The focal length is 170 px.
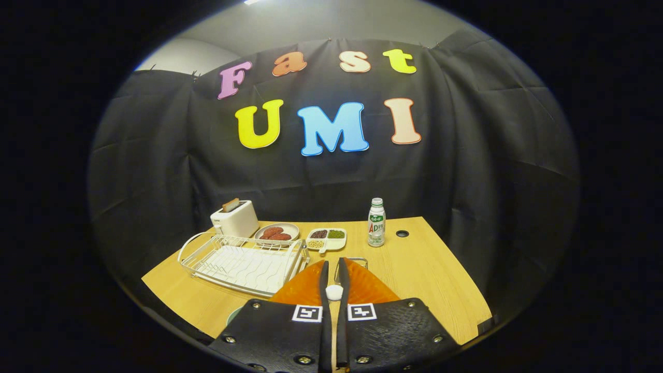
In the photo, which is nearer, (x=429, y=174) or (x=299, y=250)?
(x=299, y=250)

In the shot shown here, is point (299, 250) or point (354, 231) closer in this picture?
point (299, 250)

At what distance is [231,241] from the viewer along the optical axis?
57.2cm

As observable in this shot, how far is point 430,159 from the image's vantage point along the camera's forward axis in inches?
31.60

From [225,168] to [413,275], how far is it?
1.091 m

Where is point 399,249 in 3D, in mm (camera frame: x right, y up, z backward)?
(226, -230, -546)

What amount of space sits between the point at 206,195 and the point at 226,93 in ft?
2.564

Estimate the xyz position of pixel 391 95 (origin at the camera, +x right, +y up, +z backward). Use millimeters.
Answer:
(294, 602, -729)

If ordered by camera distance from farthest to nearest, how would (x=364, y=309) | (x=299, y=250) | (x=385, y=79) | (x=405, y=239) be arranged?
(x=385, y=79) > (x=405, y=239) > (x=299, y=250) > (x=364, y=309)

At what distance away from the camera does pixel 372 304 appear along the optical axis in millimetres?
67

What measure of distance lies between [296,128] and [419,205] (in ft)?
2.692

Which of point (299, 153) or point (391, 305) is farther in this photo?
point (299, 153)

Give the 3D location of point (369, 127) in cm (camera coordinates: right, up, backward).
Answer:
(16.5, 38.2, -78.8)

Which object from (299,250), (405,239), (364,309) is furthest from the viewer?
(405,239)

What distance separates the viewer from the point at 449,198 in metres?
0.817

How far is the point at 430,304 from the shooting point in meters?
0.271

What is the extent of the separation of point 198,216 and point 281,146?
852mm

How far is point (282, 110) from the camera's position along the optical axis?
775mm

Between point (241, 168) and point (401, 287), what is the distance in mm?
983

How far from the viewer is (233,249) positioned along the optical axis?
54.9cm

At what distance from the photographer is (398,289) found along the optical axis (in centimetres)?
35.5

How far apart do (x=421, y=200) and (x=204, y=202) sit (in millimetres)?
1361

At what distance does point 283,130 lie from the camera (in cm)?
80.6
